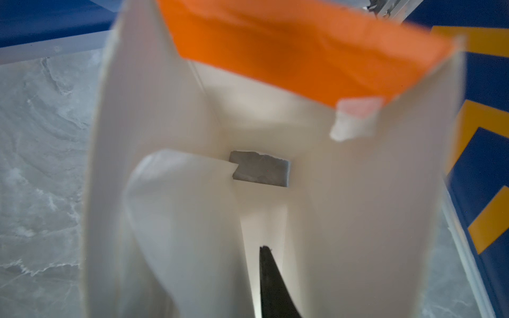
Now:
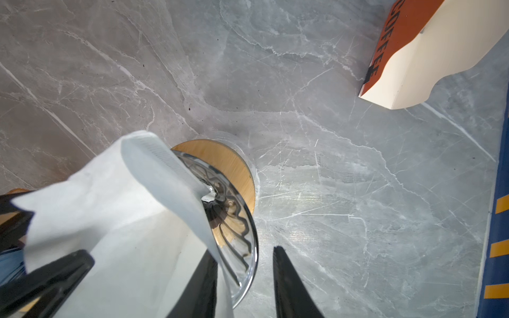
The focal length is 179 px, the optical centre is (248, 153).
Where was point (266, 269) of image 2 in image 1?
out of view
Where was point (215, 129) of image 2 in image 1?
out of view
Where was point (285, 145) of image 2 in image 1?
out of view
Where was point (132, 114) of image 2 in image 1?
out of view
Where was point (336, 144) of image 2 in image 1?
out of view
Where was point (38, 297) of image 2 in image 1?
moved
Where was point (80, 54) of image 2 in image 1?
out of view
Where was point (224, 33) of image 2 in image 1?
out of view
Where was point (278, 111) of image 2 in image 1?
out of view
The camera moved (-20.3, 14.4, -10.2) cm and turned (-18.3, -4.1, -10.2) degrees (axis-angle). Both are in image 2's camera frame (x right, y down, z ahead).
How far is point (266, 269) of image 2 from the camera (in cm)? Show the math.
Match in image 1: out of view, so can't triangulate
Depth by eye ≈ 30.8 cm
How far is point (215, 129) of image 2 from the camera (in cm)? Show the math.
Match in image 1: out of view, so can't triangulate
Depth by eye ≈ 27.8 cm
